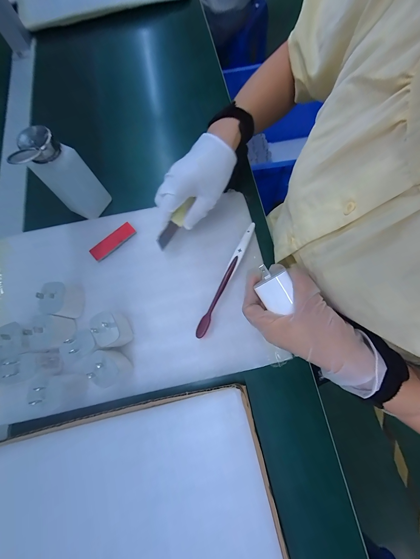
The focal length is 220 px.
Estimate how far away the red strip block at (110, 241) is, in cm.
34.7
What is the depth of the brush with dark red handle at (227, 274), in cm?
31.9
